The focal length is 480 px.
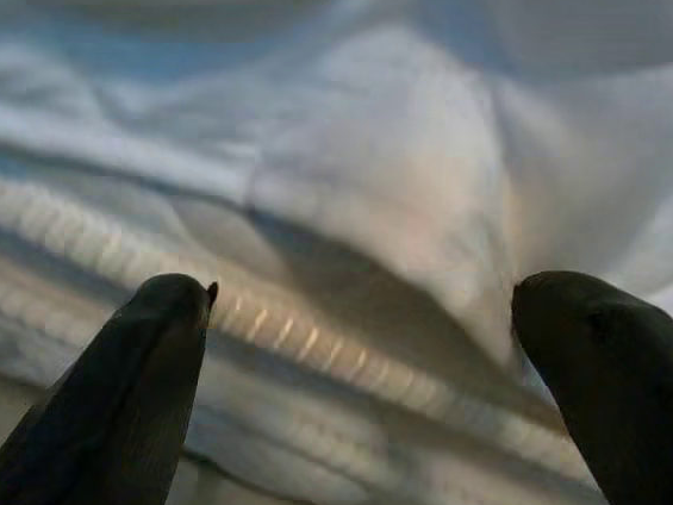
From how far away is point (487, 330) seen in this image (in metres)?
0.096

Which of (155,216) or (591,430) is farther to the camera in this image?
(155,216)

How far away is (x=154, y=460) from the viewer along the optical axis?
0.237ft

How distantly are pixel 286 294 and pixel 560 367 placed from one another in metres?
0.058

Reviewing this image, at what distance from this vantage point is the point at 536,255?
0.098 m

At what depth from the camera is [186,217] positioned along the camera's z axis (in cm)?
11.0

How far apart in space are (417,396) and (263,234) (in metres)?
0.053

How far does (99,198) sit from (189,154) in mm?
26

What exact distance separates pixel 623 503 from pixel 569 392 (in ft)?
0.057

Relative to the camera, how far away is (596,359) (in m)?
0.076

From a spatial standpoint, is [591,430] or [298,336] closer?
[591,430]

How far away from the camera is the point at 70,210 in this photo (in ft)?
0.375

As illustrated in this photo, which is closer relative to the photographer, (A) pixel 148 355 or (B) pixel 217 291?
(A) pixel 148 355

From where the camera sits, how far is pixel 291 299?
11.0 cm

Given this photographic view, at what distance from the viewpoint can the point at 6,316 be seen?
0.138 m

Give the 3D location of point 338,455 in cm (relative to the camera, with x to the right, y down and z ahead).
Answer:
(0.1, 6.8, 16.2)

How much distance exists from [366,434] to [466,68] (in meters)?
0.117

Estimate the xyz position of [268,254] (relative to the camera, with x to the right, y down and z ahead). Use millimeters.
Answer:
(-15, 0, 108)

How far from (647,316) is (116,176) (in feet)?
0.348

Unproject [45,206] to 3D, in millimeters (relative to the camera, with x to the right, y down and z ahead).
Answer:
(-69, -11, 113)

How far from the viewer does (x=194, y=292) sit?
0.304ft
